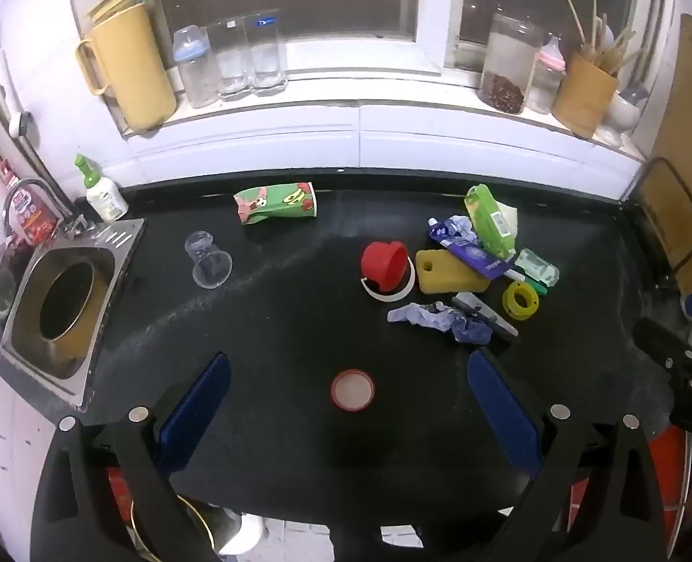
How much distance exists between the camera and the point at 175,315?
0.40m

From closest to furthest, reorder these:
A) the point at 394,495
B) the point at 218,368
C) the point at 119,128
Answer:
1. the point at 218,368
2. the point at 394,495
3. the point at 119,128

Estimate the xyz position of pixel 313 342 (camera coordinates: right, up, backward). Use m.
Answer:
(-0.043, -0.080, -0.376)

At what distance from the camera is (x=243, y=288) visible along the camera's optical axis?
419 mm

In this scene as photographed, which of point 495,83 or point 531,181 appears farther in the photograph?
point 531,181

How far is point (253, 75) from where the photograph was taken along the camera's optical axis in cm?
38.4

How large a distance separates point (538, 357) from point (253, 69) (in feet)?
2.10

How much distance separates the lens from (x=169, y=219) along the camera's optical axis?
50.2 cm

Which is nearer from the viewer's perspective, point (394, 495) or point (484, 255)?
point (394, 495)

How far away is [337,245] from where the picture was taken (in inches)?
17.86

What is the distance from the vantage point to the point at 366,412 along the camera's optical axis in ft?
1.08

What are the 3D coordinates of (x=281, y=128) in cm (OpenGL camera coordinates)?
(-10.4, 24.5, -41.9)

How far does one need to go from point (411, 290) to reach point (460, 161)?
0.823 feet

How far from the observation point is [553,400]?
0.31 meters

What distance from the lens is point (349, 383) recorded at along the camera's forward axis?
341 mm

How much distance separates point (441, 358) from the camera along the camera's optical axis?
1.178 ft

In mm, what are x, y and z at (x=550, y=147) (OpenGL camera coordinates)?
(371, 237, -395)

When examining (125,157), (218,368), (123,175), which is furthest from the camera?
(123,175)

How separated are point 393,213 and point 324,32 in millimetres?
337

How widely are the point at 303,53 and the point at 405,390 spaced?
1.742ft

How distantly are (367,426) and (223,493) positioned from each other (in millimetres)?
206

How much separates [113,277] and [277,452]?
0.43 m

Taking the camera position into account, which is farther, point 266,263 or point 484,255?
point 266,263
